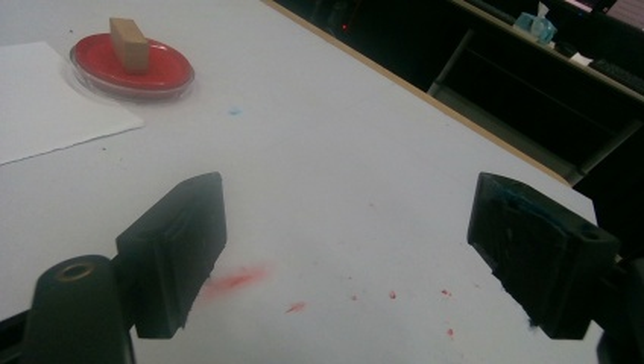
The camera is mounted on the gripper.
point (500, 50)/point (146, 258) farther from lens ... point (500, 50)
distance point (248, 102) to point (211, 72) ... 0.051 m
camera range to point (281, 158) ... 0.242 m
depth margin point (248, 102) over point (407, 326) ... 0.106 m
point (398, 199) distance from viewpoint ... 0.257 m
